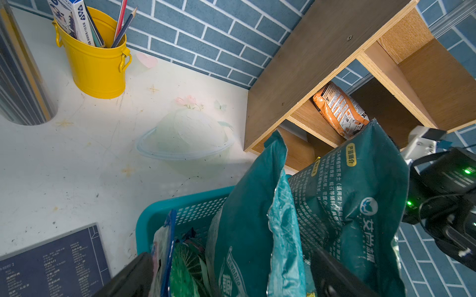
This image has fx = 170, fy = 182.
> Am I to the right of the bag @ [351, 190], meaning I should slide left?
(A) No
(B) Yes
(A)
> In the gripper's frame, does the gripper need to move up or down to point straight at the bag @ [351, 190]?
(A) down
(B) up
(A)
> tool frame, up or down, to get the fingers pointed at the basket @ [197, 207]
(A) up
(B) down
(B)
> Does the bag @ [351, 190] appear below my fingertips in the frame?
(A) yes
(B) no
(B)
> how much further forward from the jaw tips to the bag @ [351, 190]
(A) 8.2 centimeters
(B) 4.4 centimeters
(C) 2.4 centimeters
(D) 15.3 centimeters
(A)
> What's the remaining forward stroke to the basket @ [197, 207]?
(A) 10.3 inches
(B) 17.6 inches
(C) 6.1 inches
(C)
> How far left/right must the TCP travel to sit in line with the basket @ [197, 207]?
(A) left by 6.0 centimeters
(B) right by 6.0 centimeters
(A)
